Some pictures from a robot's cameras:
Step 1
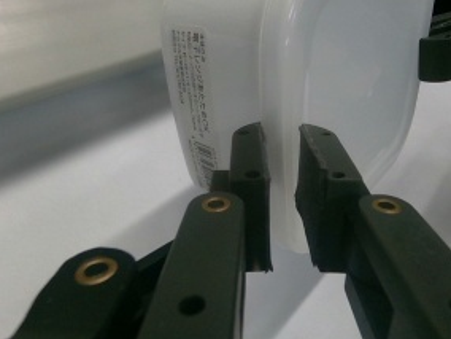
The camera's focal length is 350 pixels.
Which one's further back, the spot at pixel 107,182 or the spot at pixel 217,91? spot at pixel 107,182
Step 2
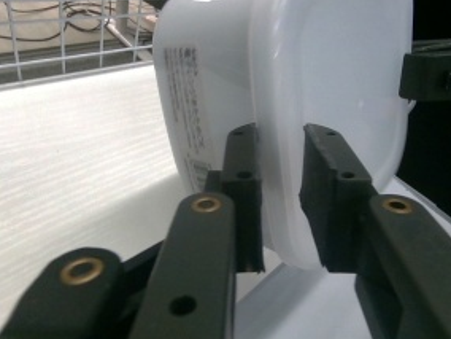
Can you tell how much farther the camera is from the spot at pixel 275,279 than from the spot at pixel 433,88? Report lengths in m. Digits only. 0.237
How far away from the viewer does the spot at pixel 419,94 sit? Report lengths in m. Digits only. 0.165
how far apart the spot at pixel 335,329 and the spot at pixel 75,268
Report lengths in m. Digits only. 0.378
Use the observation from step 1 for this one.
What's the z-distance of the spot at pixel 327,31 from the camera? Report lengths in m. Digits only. 0.132
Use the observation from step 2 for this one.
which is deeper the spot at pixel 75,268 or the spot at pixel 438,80 spot at pixel 438,80
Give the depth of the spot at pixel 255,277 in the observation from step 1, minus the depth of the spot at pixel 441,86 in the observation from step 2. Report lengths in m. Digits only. 0.034
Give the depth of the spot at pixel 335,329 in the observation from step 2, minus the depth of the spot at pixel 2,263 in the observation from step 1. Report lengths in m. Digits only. 0.203
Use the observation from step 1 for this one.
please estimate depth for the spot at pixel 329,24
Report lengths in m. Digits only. 0.130
